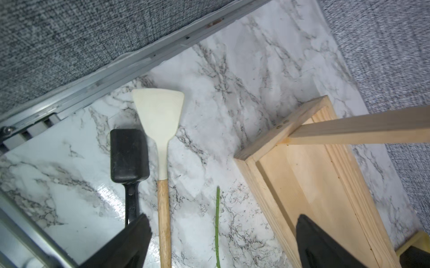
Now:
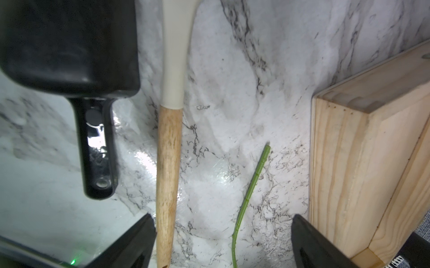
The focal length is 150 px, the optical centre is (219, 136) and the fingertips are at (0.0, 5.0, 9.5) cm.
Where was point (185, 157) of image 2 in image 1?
[172, 204]
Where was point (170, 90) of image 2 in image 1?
[161, 172]
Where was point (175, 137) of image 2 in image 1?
[164, 191]
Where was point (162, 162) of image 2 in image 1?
[160, 206]
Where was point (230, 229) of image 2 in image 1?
[213, 258]
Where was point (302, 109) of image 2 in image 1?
[231, 165]
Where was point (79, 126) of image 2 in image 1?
[126, 196]
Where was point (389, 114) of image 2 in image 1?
[256, 158]
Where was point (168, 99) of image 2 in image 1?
[160, 175]
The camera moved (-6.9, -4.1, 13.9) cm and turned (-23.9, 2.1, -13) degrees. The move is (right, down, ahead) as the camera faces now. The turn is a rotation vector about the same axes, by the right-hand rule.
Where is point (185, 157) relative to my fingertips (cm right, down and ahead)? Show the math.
In image 1: (172, 204)
Lens distortion: small, but non-square pixels can throw off triangulation
Depth by eye ~ 13.1 cm
Right of the camera = (x - centre x) * depth / focal length = (185 - 219) * 13.1 / 150 = -3.0 cm
Down from the camera = (y - centre y) * depth / focal length = (157 - 136) * 13.1 / 150 = 1.8 cm
From the fingertips = (right, down, depth) - fingertips = (-3.0, 1.8, 13.1) - (0.0, 5.0, 9.5) = (-3.0, -3.2, 3.6) cm
Between the fingers? no
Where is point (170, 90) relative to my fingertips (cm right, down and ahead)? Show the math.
In image 1: (161, 172)
Lens distortion: small
With the camera's turn undone = (161, 172) rotated by (23.9, -2.1, 13) degrees = (155, 94)
Shift in x = 155 - 170 = -15 px
Pixels from centre = 155 - 219 = -64 px
Depth = (focal length * move right - pixels from centre * move ahead) / shift = (150 * (-6.9) - (-64) * 13.9) / (-15) = (-1035 - (-889.6)) / (-15) = -145.4 / (-15) = 9.7 cm
Right of the camera ~ -3.2 cm
Down from the camera ~ -2.8 cm
From the fingertips = (right, down, depth) - fingertips = (-3.2, -2.8, 9.7) - (0.0, 5.0, 9.5) = (-3.2, -7.8, 0.2) cm
Between the fingers? no
